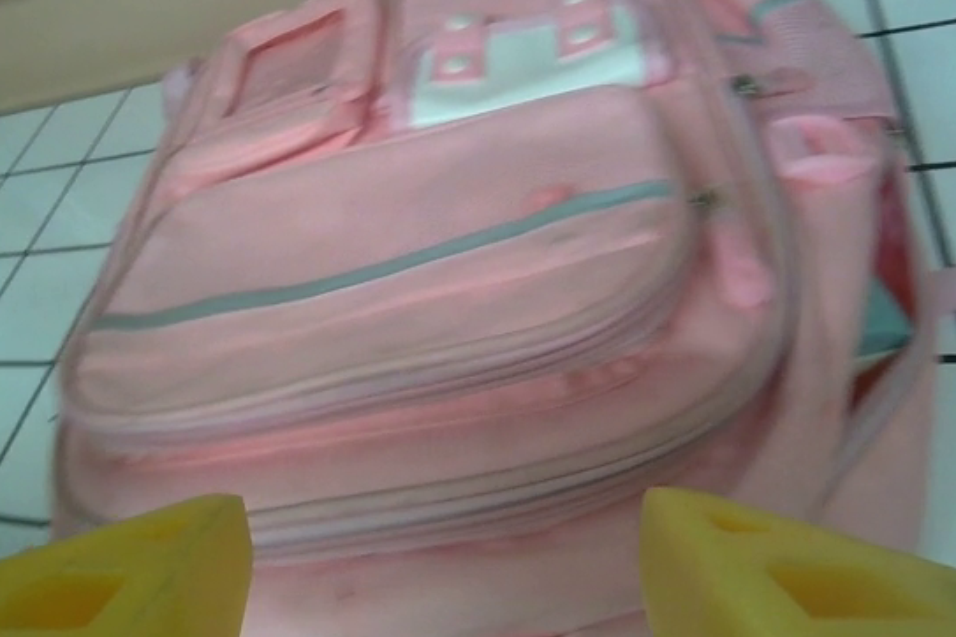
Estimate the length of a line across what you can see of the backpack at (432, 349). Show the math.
True span ≈ 32.1 cm
Edge pixels: (54, 461), (906, 211)
Span in the image = sqrt((906 - 54)^2 + (461 - 211)^2) = 888 px
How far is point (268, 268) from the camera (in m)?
0.26
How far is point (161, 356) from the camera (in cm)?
23.6
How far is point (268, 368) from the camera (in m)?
0.21
